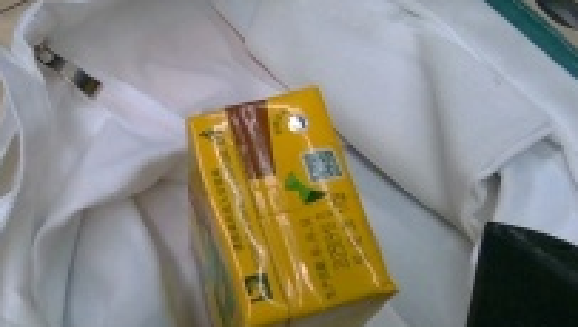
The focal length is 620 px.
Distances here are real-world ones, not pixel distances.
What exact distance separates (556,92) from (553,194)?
4.1 cm

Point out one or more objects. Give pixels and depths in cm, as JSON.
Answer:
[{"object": "crumpled white cloth tote bag", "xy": [422, 78], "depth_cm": 28.9}]

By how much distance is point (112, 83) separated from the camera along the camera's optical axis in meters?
0.274

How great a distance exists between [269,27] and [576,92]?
0.129 metres

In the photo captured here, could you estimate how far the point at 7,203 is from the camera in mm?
208

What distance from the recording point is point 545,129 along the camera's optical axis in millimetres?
259

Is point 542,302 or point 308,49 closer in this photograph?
point 542,302

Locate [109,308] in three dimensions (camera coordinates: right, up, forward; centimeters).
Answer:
(-7.1, -5.8, 23.6)

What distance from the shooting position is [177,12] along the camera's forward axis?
0.301 metres

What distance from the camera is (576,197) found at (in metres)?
0.264

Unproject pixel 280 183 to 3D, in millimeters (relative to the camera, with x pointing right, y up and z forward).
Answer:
(-3, -5, 169)

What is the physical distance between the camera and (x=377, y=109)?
0.288m

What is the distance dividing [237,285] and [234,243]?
11 mm

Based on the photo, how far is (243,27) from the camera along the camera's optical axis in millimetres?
307

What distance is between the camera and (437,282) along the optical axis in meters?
0.285

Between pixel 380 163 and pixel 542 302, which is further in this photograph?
pixel 380 163

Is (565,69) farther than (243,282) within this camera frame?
Yes

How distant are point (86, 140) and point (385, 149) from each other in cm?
13.2
